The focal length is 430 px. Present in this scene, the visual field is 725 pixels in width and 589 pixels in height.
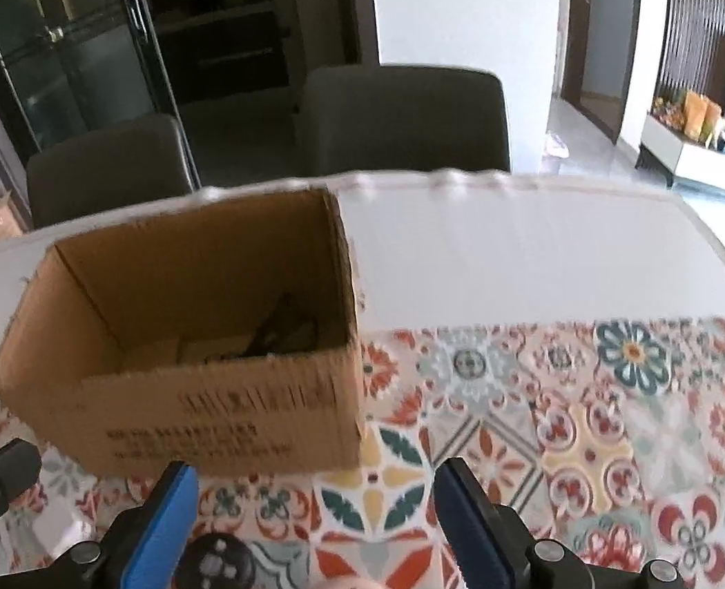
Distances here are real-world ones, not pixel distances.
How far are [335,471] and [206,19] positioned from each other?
11.031ft

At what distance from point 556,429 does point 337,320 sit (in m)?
0.214

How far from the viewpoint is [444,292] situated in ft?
1.425

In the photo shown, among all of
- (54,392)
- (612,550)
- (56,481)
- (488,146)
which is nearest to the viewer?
(54,392)

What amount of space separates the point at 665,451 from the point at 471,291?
0.253 meters

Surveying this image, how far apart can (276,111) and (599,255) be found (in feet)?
9.041

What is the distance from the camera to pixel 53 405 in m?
0.196

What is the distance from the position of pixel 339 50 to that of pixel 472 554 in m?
1.615

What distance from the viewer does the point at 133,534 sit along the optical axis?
74 mm

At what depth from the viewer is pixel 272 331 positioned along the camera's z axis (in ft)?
1.130

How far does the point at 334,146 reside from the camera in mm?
751

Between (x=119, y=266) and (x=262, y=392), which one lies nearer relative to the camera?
(x=262, y=392)

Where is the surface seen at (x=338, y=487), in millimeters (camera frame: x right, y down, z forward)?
(-16, 143, 292)

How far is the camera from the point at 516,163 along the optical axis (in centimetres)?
152.7

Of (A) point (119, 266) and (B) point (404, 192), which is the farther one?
(B) point (404, 192)

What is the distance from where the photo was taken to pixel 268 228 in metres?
0.310

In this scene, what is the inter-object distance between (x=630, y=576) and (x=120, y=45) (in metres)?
1.712

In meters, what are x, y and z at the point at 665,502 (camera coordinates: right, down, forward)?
(0.264, 0.159, 0.260)

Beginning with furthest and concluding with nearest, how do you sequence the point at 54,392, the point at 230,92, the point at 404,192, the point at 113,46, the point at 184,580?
the point at 230,92 > the point at 113,46 > the point at 404,192 > the point at 184,580 > the point at 54,392

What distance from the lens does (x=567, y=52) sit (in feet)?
9.207

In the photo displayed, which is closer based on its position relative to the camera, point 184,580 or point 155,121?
point 184,580

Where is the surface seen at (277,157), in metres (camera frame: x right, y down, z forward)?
(-0.450, -0.769, 2.239)

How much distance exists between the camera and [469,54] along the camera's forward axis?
1.212m
